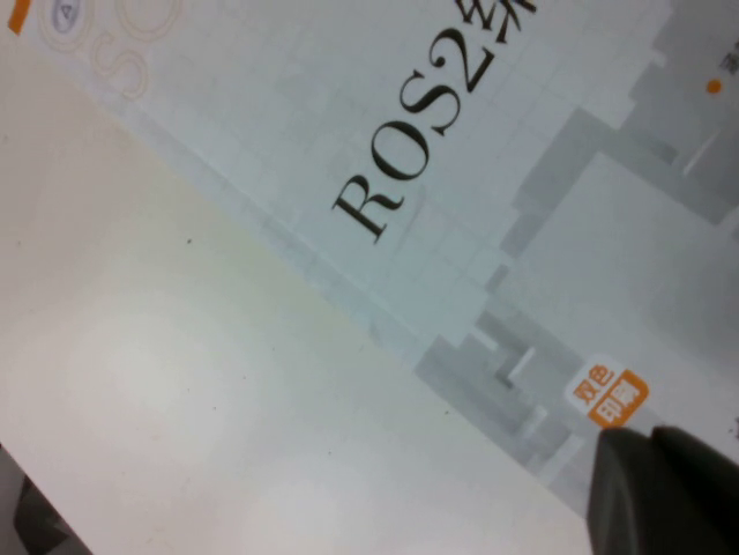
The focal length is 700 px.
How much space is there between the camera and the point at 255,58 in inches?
7.64

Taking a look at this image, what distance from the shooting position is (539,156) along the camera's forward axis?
0.528 ft

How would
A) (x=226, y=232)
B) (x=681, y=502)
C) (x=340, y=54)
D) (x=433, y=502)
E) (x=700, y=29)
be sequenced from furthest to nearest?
(x=226, y=232) > (x=433, y=502) > (x=340, y=54) > (x=700, y=29) > (x=681, y=502)

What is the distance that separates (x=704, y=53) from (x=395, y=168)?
7.2 centimetres

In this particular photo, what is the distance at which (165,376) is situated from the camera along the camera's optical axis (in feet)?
0.820

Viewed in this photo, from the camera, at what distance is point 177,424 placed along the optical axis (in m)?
0.249

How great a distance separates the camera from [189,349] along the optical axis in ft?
0.803

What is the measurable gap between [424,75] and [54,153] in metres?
0.162

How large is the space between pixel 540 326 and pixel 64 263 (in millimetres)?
188

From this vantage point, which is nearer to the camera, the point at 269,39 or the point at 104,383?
the point at 269,39

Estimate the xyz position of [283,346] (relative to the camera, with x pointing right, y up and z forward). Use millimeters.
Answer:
(-27, -17, 228)

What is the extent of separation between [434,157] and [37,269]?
0.179m

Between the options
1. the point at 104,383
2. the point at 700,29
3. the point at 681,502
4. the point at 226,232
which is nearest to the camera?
the point at 681,502

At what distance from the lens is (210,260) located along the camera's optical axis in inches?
9.39

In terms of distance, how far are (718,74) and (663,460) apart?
0.282 feet

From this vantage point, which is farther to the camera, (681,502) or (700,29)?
(700,29)

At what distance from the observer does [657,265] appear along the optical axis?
0.152 metres

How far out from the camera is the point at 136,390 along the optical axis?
0.841 ft

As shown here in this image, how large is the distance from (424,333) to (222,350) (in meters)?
0.089

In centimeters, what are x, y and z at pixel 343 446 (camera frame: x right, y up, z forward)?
(-0.7, -4.8, 22.0)

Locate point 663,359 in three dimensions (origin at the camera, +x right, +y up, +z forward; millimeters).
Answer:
(64, -14, 153)

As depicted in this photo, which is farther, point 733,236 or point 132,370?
point 132,370

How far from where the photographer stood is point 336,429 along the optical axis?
0.726 ft
